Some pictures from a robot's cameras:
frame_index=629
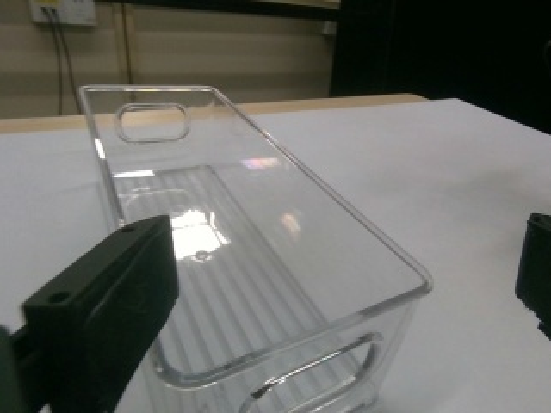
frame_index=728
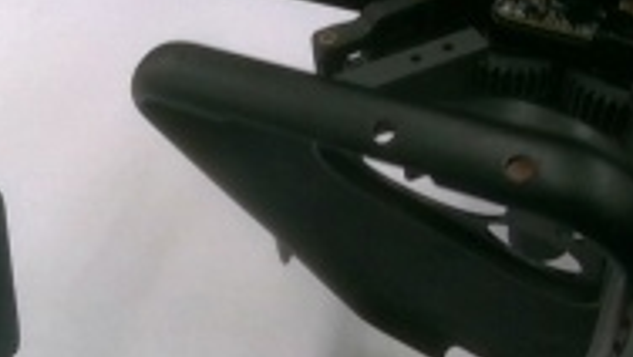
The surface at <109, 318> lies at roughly 264 millimeters from the camera.
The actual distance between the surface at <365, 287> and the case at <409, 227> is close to 31 millimeters.
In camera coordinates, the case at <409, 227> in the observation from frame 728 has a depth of 134 millimeters.
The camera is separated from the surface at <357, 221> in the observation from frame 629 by 167 millimeters.
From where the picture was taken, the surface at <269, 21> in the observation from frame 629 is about 1653 millimeters away.
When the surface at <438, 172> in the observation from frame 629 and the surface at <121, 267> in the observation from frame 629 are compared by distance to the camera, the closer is the surface at <121, 267> in the observation from frame 629.
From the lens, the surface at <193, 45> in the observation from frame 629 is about 1533 millimeters away.
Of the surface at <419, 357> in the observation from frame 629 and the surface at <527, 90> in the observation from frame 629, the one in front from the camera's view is the surface at <419, 357> in the observation from frame 629.
